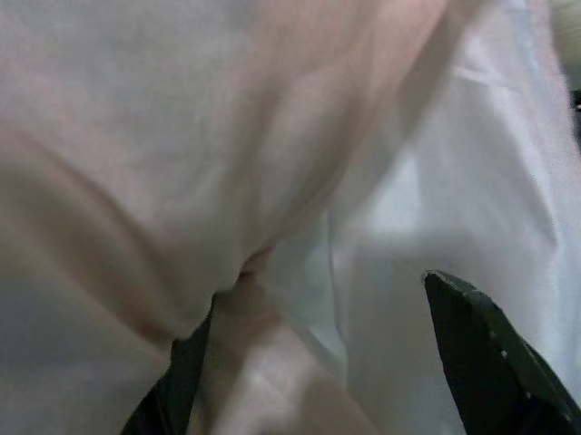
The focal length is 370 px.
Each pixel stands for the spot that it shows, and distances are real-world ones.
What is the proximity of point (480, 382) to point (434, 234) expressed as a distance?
0.225ft

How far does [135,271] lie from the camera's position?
65 mm

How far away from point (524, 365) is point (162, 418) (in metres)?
0.068

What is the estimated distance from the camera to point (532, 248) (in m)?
0.143

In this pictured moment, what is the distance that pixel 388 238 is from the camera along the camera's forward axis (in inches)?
5.47

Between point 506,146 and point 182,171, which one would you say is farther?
point 506,146

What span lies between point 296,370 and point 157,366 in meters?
0.047

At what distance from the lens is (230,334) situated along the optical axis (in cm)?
9.7

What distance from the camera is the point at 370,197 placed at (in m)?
0.139

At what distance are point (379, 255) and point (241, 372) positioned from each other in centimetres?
6.7

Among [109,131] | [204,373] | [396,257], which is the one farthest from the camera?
[396,257]

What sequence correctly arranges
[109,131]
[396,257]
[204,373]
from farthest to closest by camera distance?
[396,257] → [204,373] → [109,131]

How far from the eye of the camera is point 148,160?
0.205 ft

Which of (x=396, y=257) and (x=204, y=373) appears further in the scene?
(x=396, y=257)

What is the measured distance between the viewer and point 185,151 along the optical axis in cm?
6.3

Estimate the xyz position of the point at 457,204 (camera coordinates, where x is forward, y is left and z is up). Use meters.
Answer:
(0.145, -0.064, 0.005)

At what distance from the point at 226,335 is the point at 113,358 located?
36 millimetres

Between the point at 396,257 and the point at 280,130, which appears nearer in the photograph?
the point at 280,130

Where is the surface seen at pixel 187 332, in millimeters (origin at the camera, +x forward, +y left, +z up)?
(73, 21, -23)

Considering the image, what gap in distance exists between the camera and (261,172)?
7.0 centimetres

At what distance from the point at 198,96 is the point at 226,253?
30 millimetres

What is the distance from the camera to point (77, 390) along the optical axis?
61 mm

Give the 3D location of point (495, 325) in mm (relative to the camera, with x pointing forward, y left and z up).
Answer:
(79, -43, -24)
